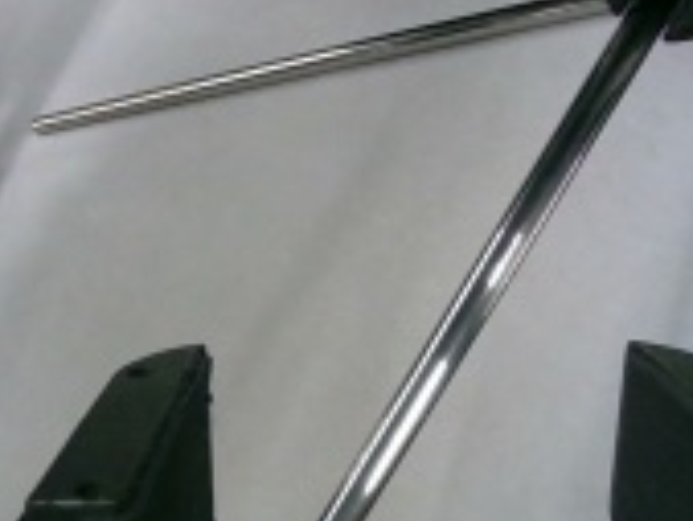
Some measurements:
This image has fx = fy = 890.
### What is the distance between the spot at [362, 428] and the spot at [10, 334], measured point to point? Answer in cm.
About 9 centimeters.

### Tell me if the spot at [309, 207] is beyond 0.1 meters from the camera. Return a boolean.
true

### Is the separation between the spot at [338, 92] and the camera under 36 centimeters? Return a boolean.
true

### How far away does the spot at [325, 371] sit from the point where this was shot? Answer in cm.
Approximately 19 centimeters.

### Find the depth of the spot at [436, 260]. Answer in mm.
Roughly 206 millimeters.

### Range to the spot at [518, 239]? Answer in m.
0.11 meters, roughly.

